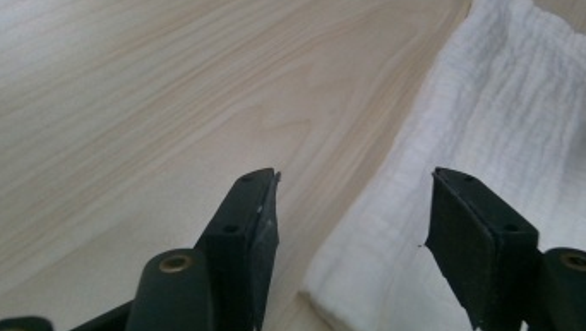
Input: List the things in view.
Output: White cloth, wooden surface, black gripper fingers
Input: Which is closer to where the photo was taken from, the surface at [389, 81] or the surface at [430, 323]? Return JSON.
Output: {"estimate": "surface at [430, 323]"}
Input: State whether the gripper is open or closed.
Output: The gripper is open.
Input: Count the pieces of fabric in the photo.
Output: There is one piece of fabric.
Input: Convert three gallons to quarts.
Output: 12 quarts
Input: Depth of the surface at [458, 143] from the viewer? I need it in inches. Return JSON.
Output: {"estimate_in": 7.2}
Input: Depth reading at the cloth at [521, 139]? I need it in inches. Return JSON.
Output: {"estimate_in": 8.0}
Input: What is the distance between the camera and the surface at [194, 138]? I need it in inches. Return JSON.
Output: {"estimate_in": 6.3}
